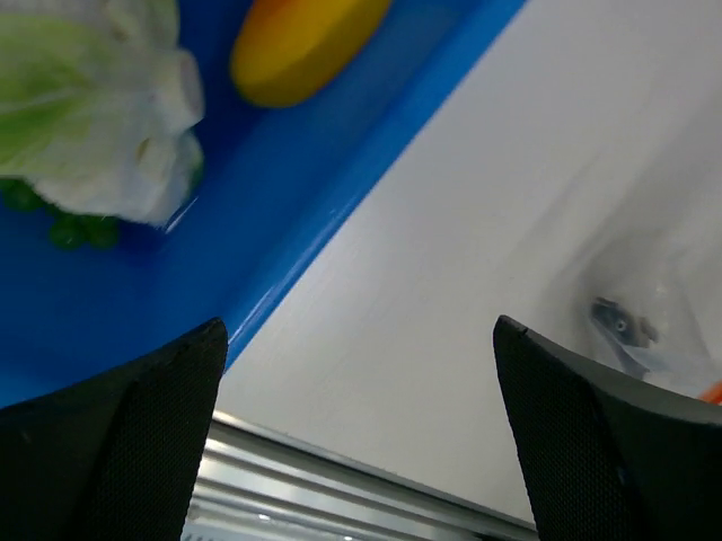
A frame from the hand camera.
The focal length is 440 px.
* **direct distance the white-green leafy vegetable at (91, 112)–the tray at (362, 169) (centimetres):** 10.8
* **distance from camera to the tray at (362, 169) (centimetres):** 17.1
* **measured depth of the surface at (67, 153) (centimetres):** 17.0
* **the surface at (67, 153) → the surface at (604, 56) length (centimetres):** 37.5
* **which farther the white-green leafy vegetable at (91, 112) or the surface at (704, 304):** surface at (704, 304)
